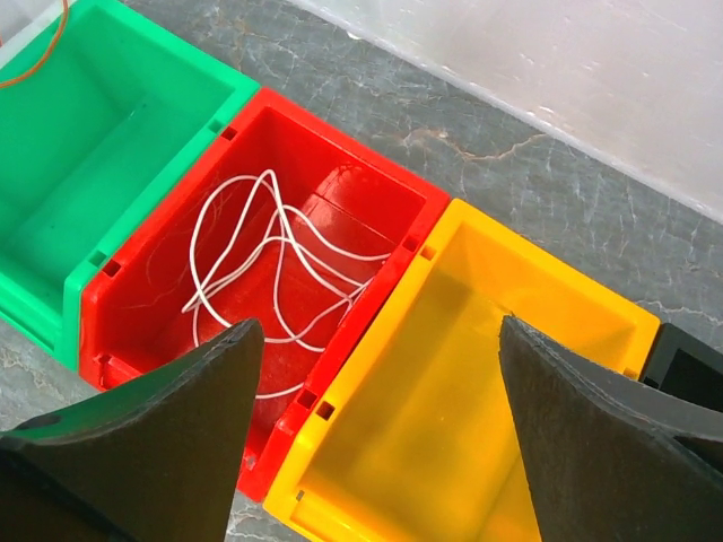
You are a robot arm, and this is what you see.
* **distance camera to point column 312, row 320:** 30.6 centimetres
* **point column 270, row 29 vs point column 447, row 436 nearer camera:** point column 447, row 436
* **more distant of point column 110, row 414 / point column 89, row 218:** point column 89, row 218
